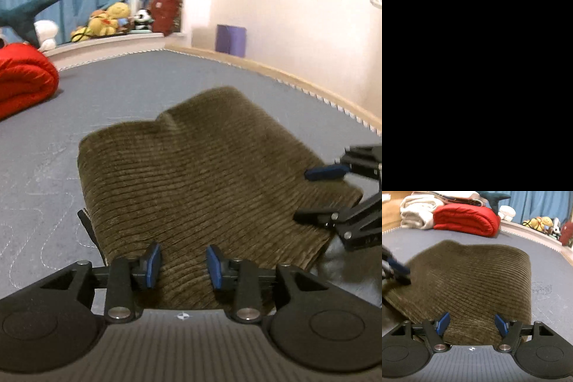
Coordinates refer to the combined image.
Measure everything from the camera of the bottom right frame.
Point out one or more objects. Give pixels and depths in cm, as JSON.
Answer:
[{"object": "rolled red quilt", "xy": [466, 223], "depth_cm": 76.1}]

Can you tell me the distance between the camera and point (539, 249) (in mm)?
819

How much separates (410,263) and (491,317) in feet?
0.698

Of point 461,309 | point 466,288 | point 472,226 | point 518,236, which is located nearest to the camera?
point 461,309

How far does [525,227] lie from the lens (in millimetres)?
1074

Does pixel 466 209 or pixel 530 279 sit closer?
pixel 530 279

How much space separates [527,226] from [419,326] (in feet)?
5.327

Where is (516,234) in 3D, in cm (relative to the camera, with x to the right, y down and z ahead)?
(47.5, -62.8, 115.2)

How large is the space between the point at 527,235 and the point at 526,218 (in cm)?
64.3

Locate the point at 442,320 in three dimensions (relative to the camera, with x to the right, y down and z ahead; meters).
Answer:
(-0.034, 0.032, 0.098)

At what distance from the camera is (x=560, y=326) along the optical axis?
210 millimetres

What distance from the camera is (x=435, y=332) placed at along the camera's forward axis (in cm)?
7.3

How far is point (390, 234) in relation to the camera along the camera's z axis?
748mm

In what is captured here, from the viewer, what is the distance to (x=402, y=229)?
85.3 centimetres

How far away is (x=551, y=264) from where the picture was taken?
1.879 feet

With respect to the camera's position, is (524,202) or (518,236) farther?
(524,202)

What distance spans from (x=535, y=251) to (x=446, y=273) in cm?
77.8

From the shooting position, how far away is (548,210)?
4.056ft
